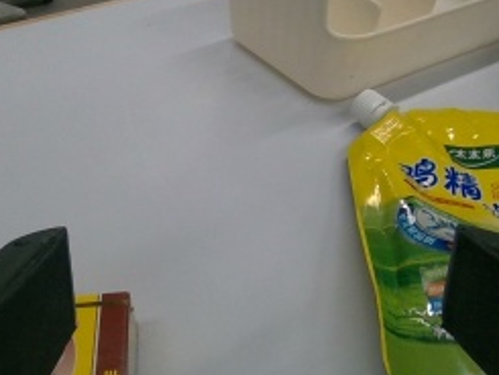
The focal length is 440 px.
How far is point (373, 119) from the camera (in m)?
0.264
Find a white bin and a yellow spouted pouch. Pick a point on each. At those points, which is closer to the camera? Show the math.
White bin: at (375, 41), depth ≈ 26.6 cm
Yellow spouted pouch: at (451, 166), depth ≈ 24.0 cm
Comparison: 24.0 < 26.6
Closer to the camera: yellow spouted pouch
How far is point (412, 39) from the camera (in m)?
0.285
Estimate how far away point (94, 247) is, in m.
0.215
